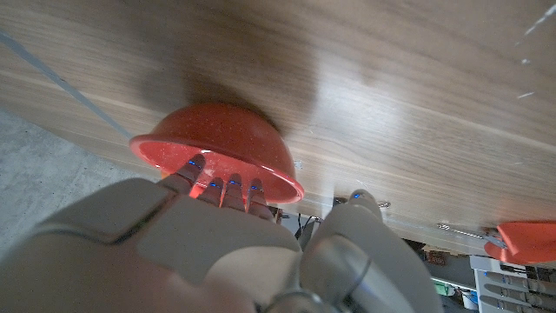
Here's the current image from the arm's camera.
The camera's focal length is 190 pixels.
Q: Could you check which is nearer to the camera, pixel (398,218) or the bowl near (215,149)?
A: The bowl near (215,149)
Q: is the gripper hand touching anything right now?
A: Yes, its fingers are on the red bowl.
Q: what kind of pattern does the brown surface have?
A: It has a streaky wood-grain pattern.
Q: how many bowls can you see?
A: There is one bowl.
